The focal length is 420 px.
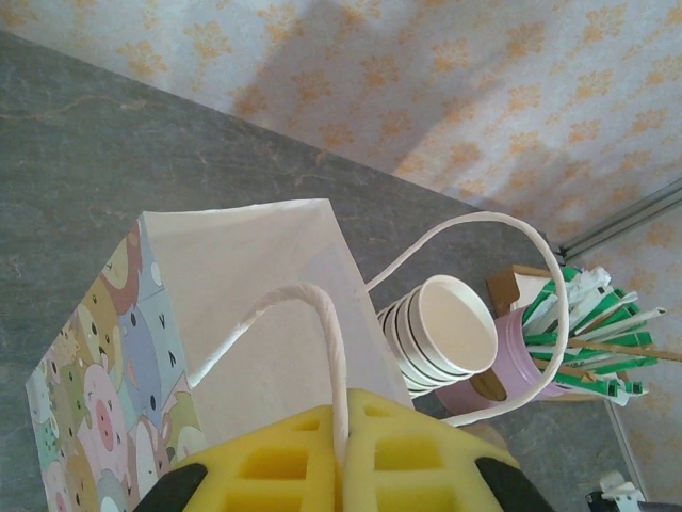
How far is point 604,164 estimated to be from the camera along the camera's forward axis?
0.741m

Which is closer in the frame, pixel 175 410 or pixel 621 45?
pixel 175 410

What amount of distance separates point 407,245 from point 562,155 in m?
0.320

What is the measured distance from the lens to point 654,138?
68.9cm

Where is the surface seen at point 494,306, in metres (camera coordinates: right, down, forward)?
(0.269, 0.084, 0.706)

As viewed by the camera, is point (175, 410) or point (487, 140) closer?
point (175, 410)

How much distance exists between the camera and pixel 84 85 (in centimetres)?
51.7

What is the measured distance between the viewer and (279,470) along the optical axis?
71 mm

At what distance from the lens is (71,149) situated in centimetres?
46.9

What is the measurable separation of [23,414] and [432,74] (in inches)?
23.32

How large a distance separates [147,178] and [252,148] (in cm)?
16.1

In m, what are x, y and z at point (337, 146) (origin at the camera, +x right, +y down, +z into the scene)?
(0.002, -0.179, 0.680)

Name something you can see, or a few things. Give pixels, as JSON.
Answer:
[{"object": "bag", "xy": [256, 277]}]

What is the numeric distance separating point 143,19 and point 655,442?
1.038 meters

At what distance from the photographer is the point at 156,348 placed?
151 mm

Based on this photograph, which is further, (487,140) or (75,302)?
(487,140)

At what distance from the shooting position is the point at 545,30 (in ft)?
1.730

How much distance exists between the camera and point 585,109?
2.083 feet
